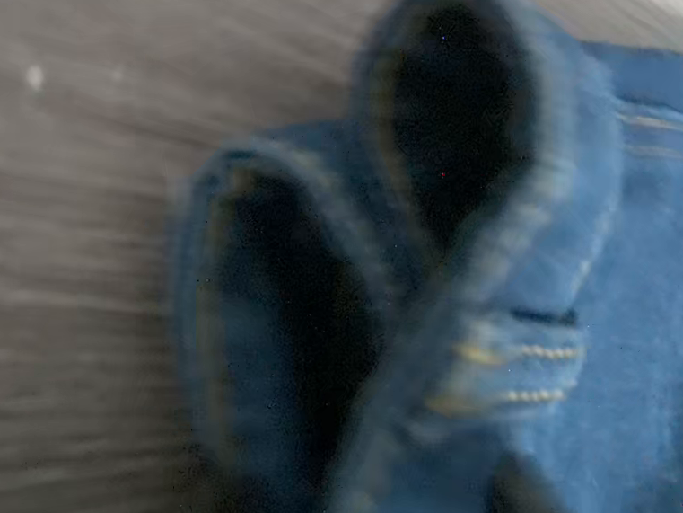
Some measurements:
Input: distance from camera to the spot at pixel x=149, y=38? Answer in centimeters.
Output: 8.2
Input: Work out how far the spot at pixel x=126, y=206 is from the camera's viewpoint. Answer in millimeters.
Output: 85
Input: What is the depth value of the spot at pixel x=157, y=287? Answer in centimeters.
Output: 9.1
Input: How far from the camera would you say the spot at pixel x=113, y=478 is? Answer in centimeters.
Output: 9.2
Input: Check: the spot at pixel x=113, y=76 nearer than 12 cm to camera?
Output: Yes
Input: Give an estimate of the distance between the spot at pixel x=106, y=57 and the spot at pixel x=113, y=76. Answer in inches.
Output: 0.1
